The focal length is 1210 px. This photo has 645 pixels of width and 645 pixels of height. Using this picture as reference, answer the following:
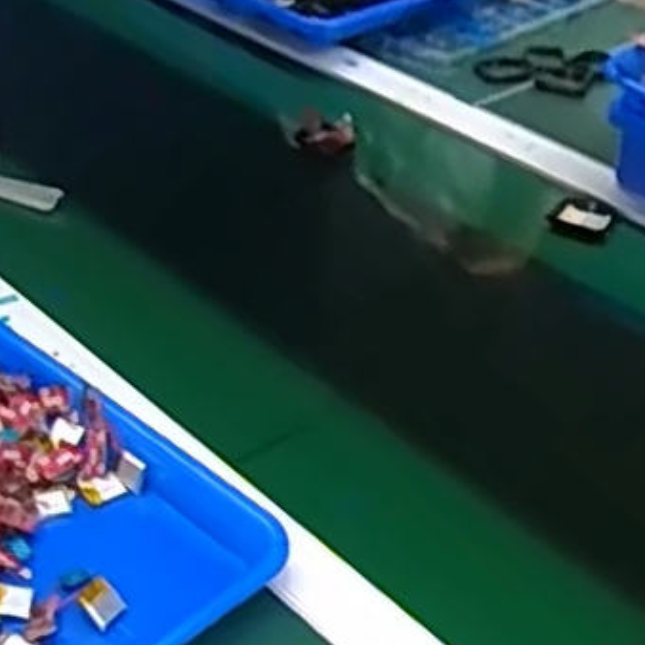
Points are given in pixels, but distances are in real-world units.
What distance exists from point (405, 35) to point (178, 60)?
468 mm

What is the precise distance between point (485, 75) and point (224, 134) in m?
0.611

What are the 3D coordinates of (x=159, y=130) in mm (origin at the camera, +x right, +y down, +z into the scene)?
(-210, -243, 1569)

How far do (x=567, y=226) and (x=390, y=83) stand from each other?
0.257m

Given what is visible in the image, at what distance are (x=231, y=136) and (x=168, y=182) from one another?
4.08 inches

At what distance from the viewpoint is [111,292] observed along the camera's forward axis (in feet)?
3.059

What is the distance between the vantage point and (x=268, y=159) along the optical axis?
1.729 metres

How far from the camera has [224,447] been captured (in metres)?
0.962

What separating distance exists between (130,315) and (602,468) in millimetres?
690

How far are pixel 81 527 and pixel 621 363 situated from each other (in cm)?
91.4

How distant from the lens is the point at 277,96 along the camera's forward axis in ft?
5.190

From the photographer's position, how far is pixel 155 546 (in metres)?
0.629

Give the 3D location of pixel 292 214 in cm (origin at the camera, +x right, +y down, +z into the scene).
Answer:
(-4.9, -16.7, 193.8)

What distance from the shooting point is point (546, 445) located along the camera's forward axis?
1499 mm

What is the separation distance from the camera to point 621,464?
4.554 ft

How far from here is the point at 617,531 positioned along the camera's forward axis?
139.1cm

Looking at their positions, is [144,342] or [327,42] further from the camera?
[327,42]

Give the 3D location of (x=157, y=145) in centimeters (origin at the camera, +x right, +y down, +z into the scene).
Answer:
(-21.5, -22.7, 159.0)

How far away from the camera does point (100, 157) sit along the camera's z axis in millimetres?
1578
